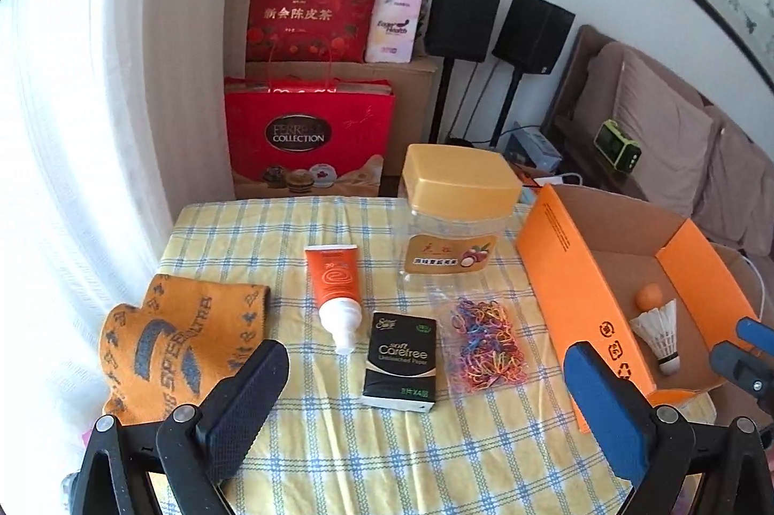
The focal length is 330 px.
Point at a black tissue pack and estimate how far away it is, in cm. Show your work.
Pixel: (401, 362)
Opposite edges: (366, 358), (435, 367)
Span in the image = √((435 - 366)² + (367 - 358)²) = 70 px
Real span ≈ 5.2 cm
Distance from the camera = focal length × real span / span in the image = 330 × 5.2 / 70 = 24.5 cm
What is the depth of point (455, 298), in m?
0.32
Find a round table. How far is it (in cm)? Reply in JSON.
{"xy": [374, 470], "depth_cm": 19.1}
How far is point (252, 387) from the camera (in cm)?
7.7
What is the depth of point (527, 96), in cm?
101.7
